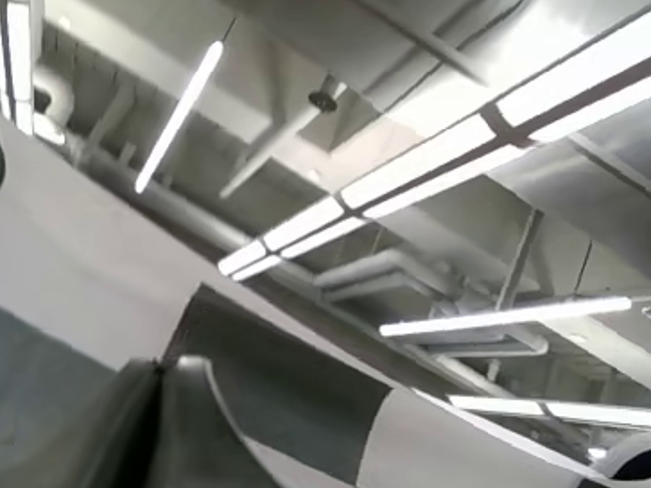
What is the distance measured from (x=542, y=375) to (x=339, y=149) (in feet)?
7.18

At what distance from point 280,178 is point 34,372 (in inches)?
172.18

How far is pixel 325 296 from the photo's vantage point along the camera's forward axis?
5373 millimetres

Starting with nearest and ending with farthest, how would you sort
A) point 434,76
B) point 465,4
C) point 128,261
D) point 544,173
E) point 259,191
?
point 128,261
point 465,4
point 434,76
point 544,173
point 259,191

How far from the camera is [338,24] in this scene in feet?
9.03

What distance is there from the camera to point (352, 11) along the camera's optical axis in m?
2.67

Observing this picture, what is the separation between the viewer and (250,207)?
5.20 m

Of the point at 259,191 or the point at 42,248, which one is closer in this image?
the point at 42,248

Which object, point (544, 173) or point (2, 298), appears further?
point (544, 173)

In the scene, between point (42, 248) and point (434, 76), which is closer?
point (42, 248)

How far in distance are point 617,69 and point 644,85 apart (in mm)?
61

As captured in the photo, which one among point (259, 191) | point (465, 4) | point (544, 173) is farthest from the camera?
point (259, 191)

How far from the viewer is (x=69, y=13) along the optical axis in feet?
12.67

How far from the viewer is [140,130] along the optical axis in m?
4.80

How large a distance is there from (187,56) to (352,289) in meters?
2.13

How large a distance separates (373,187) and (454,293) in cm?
187.3

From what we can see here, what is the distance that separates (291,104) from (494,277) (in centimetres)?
157.3

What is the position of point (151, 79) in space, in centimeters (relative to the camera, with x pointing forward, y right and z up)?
(408.7, -105.8, 99.9)

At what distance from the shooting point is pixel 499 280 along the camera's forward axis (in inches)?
168.85

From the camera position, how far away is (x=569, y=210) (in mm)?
3252

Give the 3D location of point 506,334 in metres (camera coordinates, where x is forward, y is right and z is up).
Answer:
(4.576, 1.125, -0.561)

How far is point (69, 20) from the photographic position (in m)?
3.90

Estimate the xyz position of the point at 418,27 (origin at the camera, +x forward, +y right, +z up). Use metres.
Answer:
(2.631, 0.349, 0.821)
